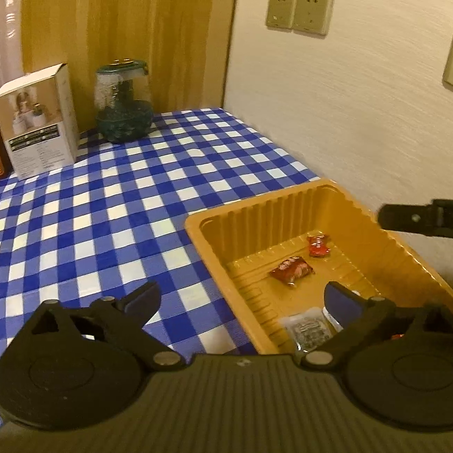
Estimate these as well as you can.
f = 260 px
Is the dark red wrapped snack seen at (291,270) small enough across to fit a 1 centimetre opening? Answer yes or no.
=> No
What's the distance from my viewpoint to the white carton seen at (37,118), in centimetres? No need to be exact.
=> 33
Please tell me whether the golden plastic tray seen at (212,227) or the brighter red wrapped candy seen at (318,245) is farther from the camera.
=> brighter red wrapped candy
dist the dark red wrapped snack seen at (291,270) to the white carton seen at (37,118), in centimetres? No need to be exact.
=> 48
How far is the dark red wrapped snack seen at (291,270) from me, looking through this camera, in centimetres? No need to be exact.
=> 28
